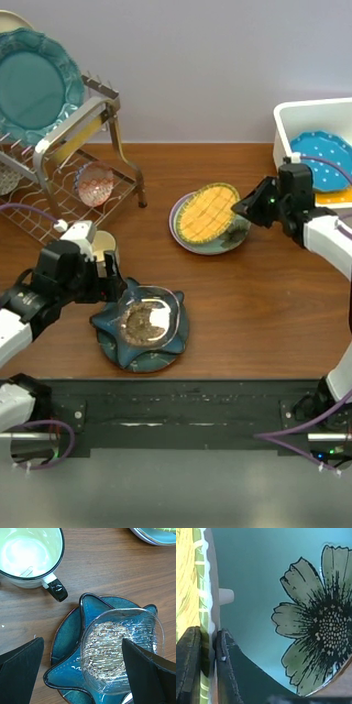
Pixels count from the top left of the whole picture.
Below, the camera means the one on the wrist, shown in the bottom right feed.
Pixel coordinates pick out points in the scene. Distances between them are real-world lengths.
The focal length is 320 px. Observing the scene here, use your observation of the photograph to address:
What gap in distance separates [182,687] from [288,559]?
0.164 metres

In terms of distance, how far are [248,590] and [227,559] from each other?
0.030m

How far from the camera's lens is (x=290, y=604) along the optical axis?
23.4cm

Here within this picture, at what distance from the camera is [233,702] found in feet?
0.232

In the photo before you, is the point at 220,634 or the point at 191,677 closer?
the point at 191,677

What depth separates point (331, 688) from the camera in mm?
257

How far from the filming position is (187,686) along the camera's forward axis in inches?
3.25

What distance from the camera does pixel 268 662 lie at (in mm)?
254

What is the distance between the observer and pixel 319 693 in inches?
10.41

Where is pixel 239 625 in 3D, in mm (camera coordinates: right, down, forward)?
(-21, 7, 260)

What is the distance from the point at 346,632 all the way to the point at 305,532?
70 mm

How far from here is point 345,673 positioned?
0.814 ft

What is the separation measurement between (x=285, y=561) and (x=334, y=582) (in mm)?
41

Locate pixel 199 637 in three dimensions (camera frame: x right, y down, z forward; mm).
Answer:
(-26, 9, 129)

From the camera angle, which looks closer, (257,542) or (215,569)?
(215,569)

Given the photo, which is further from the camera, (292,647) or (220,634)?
(292,647)

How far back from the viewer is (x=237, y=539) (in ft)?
0.813
